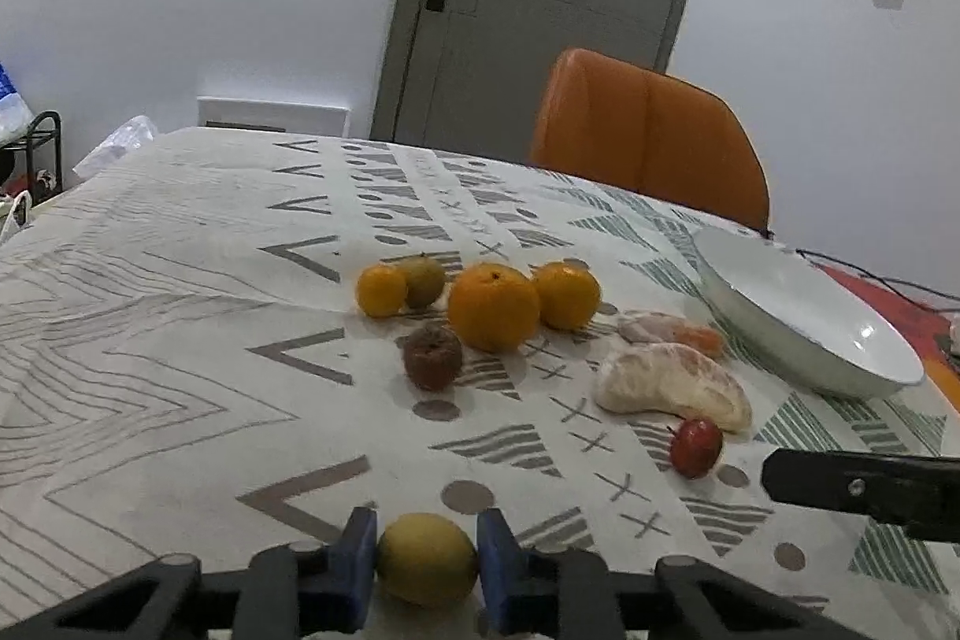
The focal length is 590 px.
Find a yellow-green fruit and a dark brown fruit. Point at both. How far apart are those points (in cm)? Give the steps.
Yellow-green fruit: pixel (428, 566), depth: about 14.2 cm
Dark brown fruit: pixel (433, 349), depth: about 23.1 cm
Gap across the image: about 5.9 cm
Depth gap = 23.1 - 14.2 = 8.9 cm
Total distance = sqrt(gap across the image^2 + depth gap^2) = sqrt(5.9^2 + 8.9^2) = 10.7 cm
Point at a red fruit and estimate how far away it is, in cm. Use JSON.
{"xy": [695, 442], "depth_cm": 21.7}
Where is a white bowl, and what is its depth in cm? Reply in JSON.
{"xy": [831, 364], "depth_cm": 28.4}
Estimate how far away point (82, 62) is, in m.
1.343
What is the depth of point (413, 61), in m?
1.532
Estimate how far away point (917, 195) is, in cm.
77.6
